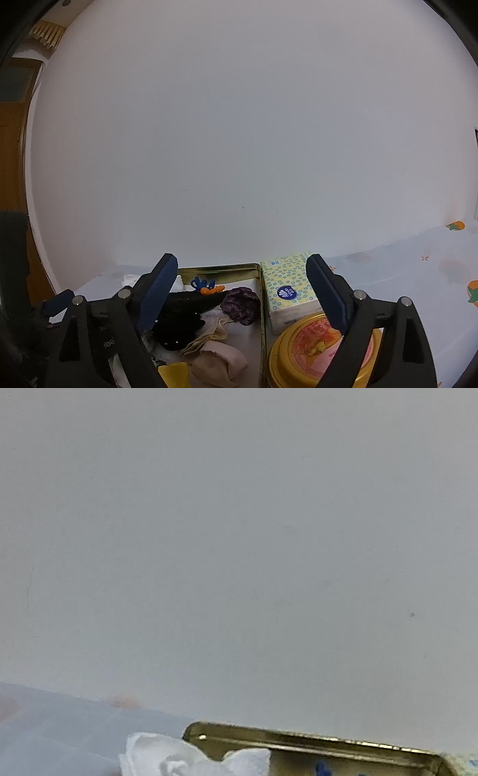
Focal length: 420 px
Question: So how far away from us is the surface at x=340, y=754 in this picture (centimetres)? Round it.
Answer: 27cm.

Question: So how far away from us is the gold tin tray located at x=323, y=740 in this picture (centimetres)? Round it.
Answer: 27cm.

Question: So how far away from us is the surface at x=473, y=467 in this picture (centimetres)? Round it.
Answer: 30cm.

Question: So how far away from us is the surface at x=265, y=482 in this picture (centimetres)? Round it.
Answer: 34cm.

